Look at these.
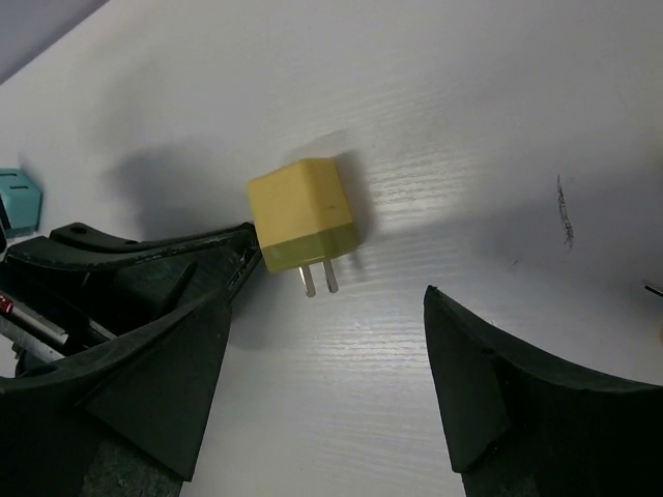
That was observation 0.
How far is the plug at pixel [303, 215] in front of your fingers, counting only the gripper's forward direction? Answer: 40 millimeters
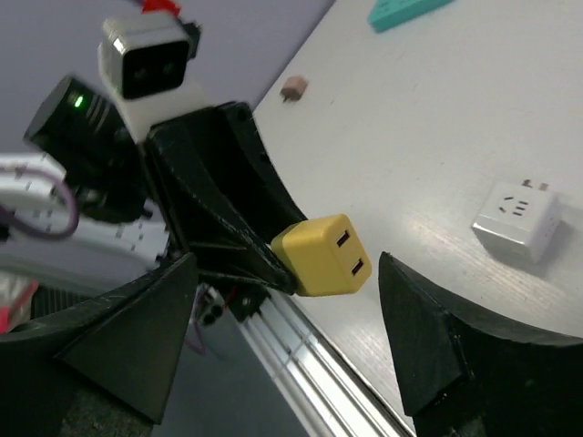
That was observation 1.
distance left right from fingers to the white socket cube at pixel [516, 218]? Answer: 215 millimeters right
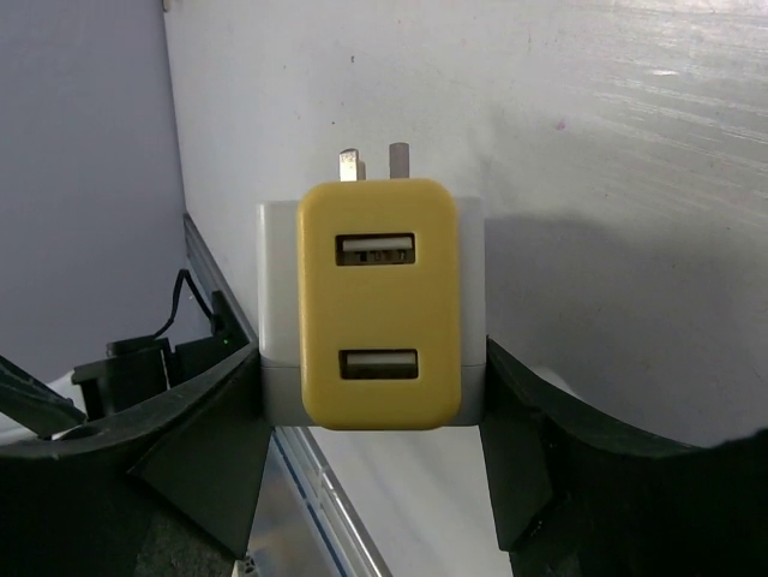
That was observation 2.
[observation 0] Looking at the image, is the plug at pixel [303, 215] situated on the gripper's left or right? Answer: left
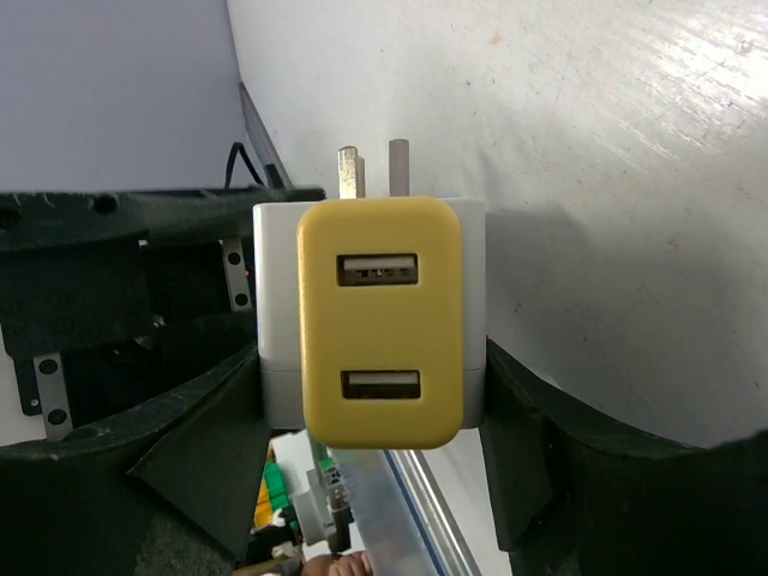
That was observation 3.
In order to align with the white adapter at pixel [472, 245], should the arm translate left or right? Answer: right
